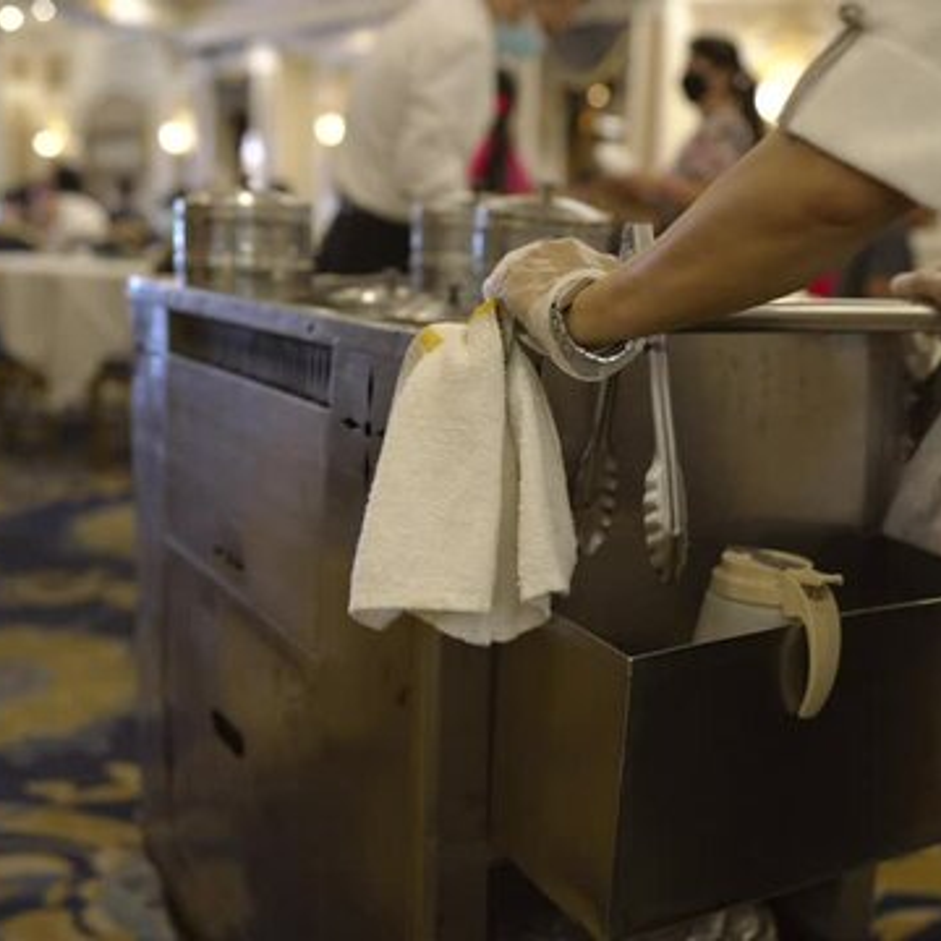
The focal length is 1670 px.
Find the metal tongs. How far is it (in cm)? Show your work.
Location: (662, 450)
Endpoints: (641, 223), (670, 581)
Span in pixels = √((670 - 641)² + (581 - 223)²) = 359 px
Physical span ≈ 28.6 cm
Distance from the camera = focal length · physical span / span in pixels = 1670 · 28.6 / 359 = 133.0 cm
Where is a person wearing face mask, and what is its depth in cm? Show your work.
Location: (712, 134)
Endpoints: (654, 218), (741, 56)
Span in pixels = √((741 - 654)² + (218 - 56)²) = 184 px
Physical span ≈ 40.3 cm
Distance from the camera = focal length · physical span / span in pixels = 1670 · 40.3 / 184 = 365.8 cm
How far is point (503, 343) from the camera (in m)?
1.270
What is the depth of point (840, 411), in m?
1.664
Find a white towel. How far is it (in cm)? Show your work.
Location: (466, 492)
Endpoints: (458, 639), (479, 309)
Span in pixels = √((479 - 458)² + (639 - 309)²) = 331 px
Physical span ≈ 24.9 cm
Distance from the camera = focal length · physical span / span in pixels = 1670 · 24.9 / 331 = 125.6 cm
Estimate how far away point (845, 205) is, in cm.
103.7
